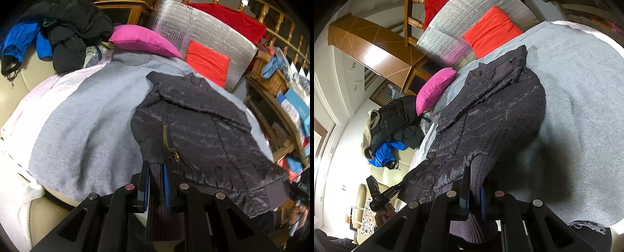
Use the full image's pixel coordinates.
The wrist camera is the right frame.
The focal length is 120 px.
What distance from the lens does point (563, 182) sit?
12.1 centimetres

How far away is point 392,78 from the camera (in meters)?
1.04

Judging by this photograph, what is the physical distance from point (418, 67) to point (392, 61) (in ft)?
0.94

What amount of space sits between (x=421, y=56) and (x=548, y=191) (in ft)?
4.17

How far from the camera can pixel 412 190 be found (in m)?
0.34

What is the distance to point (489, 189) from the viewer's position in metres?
0.09

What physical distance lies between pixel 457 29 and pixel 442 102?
60.9cm

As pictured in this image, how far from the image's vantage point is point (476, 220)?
0.261ft

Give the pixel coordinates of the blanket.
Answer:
(582, 115)

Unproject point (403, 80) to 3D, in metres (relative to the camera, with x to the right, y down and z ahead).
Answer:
(-0.653, -0.462, 1.061)

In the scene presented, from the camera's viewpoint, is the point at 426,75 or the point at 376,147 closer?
the point at 376,147

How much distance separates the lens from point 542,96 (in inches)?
8.11

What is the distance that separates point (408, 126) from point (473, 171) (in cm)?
88.7

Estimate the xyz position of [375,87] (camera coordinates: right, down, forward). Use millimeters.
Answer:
(-2555, -1119, 2594)

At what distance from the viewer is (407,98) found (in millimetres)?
944

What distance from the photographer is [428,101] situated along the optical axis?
768 millimetres

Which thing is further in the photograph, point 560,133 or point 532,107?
point 532,107

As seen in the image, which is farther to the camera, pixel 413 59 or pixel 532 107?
pixel 413 59
